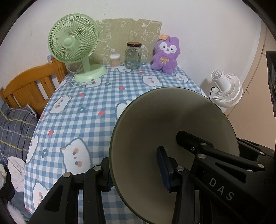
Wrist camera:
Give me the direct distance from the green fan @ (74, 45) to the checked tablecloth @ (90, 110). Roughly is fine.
10 inches
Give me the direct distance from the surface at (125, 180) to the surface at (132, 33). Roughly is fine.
24 inches
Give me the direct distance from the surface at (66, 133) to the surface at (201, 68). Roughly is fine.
35 inches
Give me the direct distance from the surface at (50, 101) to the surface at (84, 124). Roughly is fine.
9 inches
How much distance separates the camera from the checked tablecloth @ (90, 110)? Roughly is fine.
12 inches
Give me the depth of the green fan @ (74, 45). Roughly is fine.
10 inches
